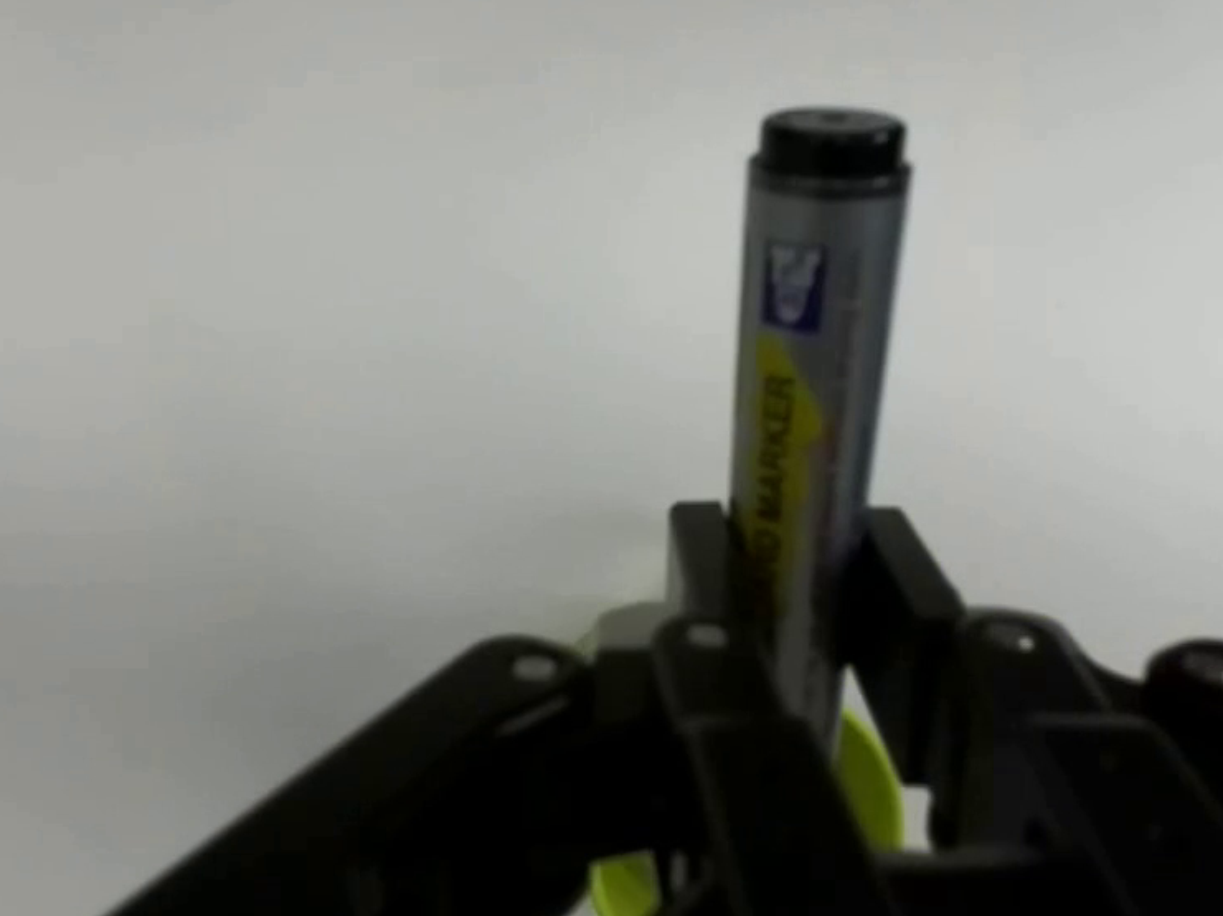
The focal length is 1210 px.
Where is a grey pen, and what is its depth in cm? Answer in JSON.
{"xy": [811, 347], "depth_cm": 14.1}
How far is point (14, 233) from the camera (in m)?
0.362
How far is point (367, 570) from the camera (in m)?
0.385
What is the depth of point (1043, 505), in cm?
41.5
